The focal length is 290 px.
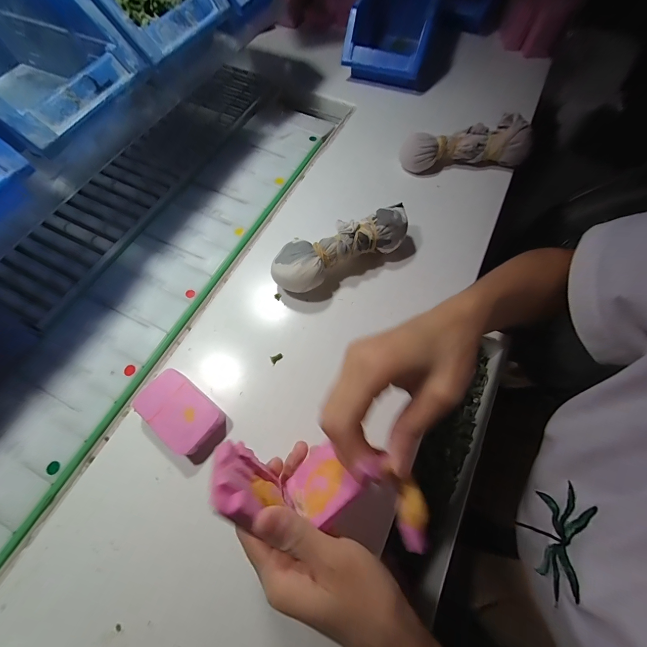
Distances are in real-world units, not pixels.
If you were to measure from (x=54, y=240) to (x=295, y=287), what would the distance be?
1.032 ft

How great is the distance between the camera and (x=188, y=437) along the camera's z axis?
25.3cm

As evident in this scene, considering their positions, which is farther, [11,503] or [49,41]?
[49,41]

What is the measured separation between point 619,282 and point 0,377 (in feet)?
1.801

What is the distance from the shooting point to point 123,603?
0.223 m

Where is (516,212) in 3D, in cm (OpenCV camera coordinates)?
(48.1, -27.6, 73.1)

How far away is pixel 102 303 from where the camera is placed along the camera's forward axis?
0.319 meters

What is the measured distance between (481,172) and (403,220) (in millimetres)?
177

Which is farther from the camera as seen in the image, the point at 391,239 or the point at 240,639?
the point at 391,239

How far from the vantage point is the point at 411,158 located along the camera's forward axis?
384 millimetres

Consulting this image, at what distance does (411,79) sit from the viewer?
455 mm

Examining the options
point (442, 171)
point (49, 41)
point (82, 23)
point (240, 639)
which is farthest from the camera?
point (442, 171)

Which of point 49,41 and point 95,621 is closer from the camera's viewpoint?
point 95,621

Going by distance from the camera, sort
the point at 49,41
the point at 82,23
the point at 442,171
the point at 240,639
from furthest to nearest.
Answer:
the point at 442,171 → the point at 49,41 → the point at 82,23 → the point at 240,639

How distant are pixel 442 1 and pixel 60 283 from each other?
709mm

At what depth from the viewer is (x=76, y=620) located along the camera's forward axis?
22.0 cm

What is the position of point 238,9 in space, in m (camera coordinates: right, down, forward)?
(-0.091, -0.336, 0.315)

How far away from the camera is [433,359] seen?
164mm

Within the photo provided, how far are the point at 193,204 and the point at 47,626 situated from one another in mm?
413

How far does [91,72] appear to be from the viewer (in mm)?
238

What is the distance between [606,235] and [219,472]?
13.76 inches

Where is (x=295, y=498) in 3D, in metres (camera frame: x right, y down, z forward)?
(-0.020, 0.124, 0.208)

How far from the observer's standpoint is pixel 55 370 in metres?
0.289
